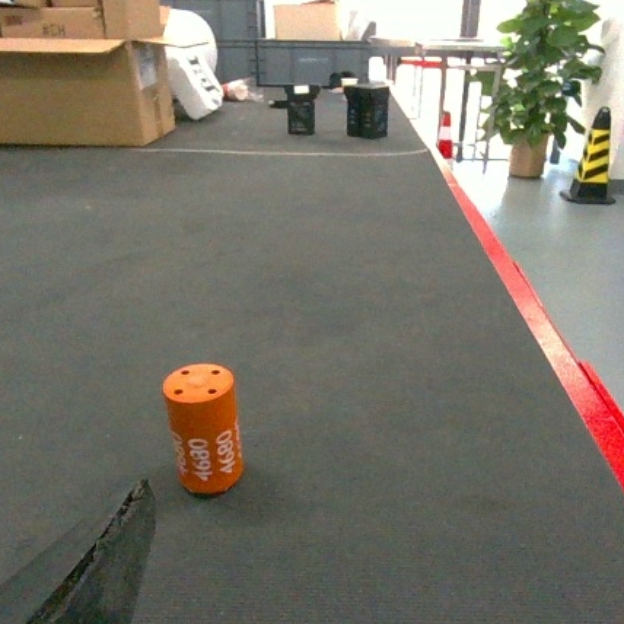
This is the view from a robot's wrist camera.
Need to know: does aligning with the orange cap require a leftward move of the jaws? yes
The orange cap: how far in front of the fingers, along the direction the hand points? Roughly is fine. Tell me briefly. Something like 0.21 metres.
